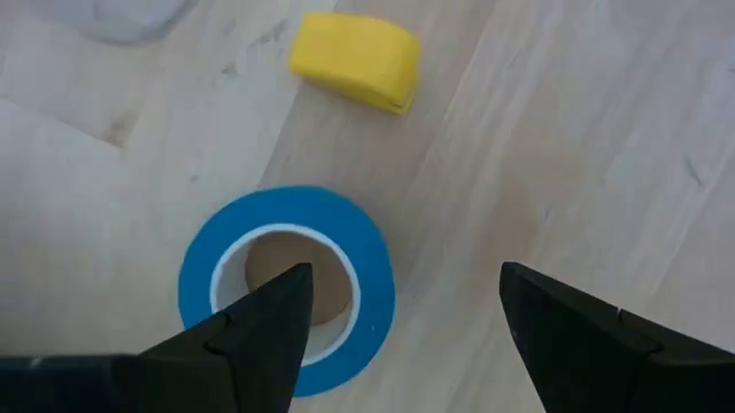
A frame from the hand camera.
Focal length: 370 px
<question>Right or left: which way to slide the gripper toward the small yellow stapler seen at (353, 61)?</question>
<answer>left</answer>
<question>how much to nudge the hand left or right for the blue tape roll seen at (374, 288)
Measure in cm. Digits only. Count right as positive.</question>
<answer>-0.9</answer>
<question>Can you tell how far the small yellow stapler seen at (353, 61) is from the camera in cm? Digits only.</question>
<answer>9.4</answer>
